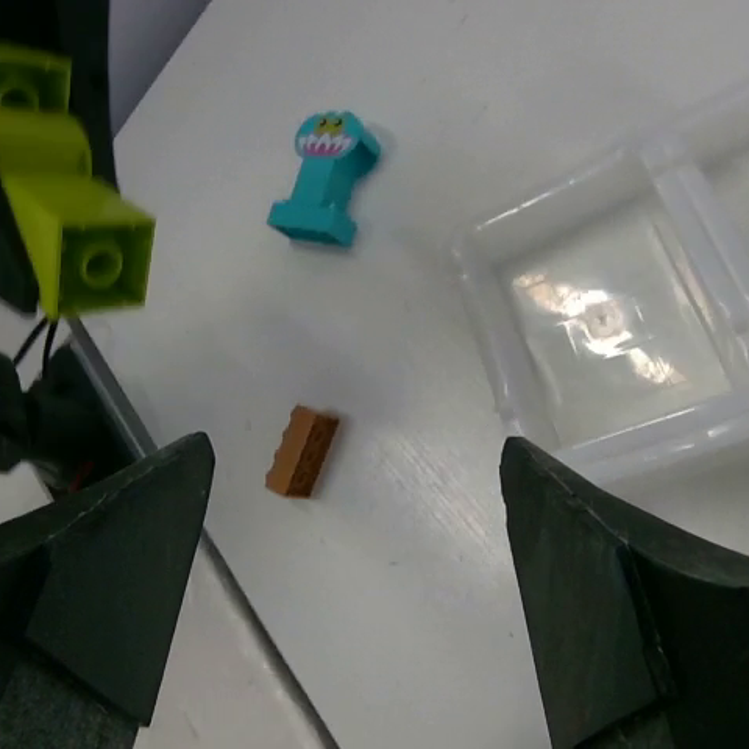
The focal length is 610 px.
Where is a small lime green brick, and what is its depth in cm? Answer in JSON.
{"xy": [88, 241], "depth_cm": 18.3}
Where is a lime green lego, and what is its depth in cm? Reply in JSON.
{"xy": [28, 141], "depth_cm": 19.5}
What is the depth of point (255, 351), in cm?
50.6
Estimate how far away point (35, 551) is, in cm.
7.7
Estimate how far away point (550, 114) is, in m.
0.418
